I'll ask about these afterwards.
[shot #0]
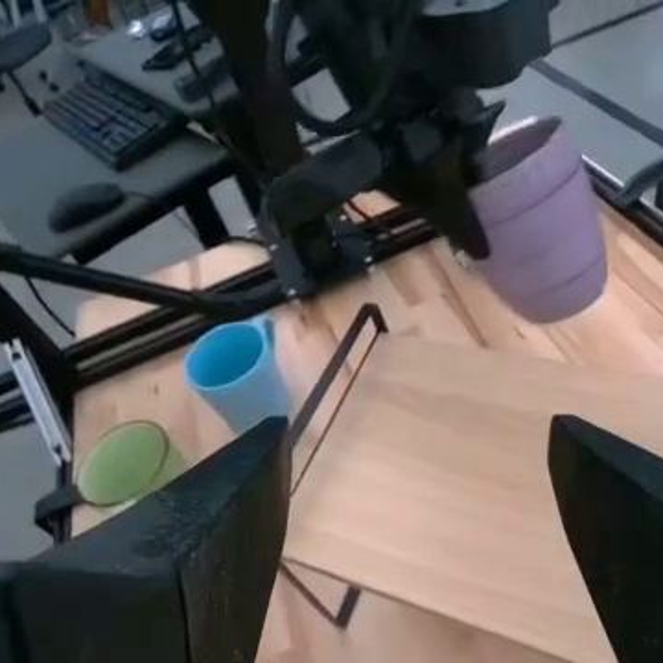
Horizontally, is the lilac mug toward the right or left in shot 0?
right
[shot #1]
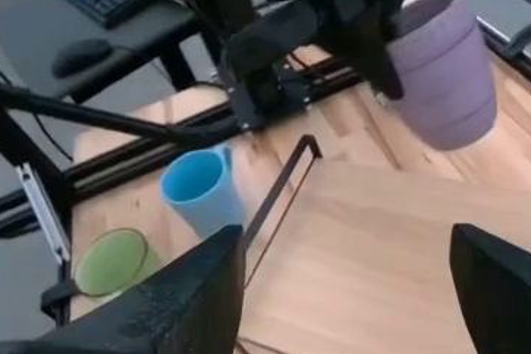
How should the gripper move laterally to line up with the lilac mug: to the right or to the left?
right
